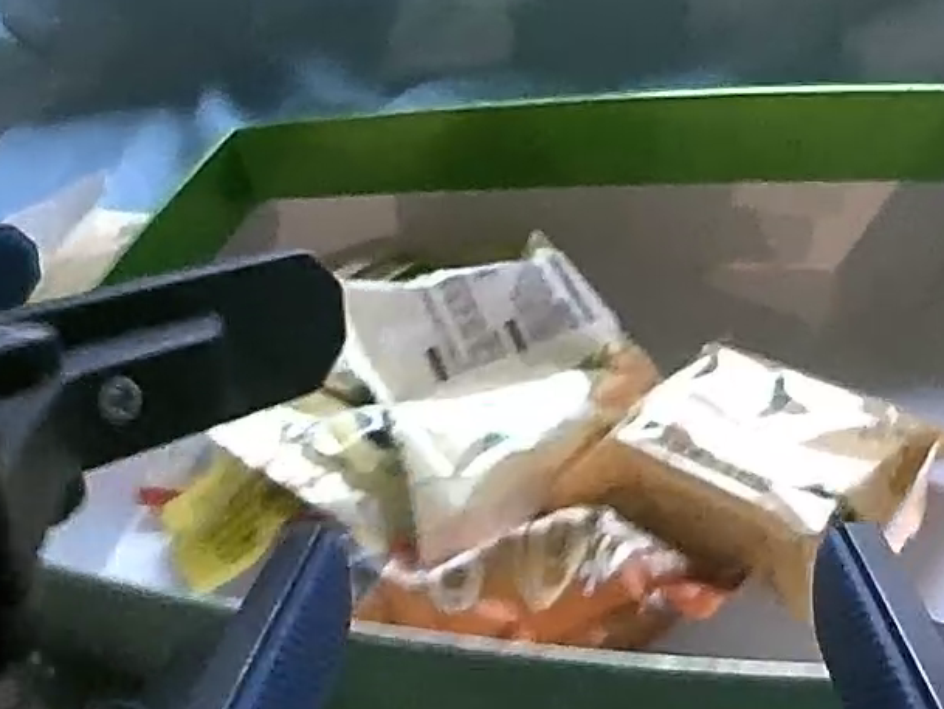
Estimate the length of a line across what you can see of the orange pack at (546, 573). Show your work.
Real size ≈ 7.6 cm
Endpoints: (389, 564), (737, 586)
Size in the image = √((737 − 389)² + (586 − 564)²) = 349 px
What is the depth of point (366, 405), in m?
0.226
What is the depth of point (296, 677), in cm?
9.3
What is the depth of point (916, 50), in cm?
41.2
